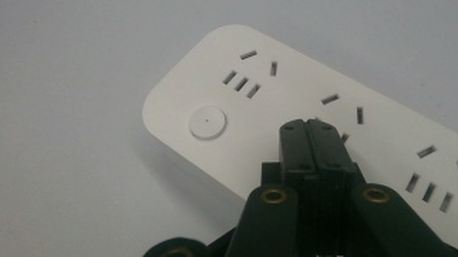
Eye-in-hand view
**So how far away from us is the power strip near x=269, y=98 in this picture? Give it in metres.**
0.13 m

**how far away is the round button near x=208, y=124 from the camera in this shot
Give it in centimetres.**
12 cm

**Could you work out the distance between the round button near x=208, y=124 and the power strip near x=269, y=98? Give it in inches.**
1 in

